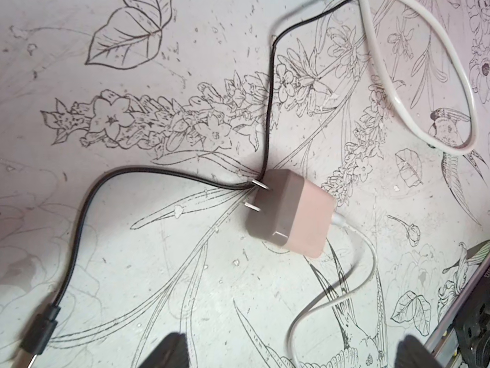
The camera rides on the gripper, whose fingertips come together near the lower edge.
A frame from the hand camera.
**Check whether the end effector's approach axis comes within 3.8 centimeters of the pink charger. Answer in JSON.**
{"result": true}

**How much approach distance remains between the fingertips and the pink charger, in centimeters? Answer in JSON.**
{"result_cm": 9.6}

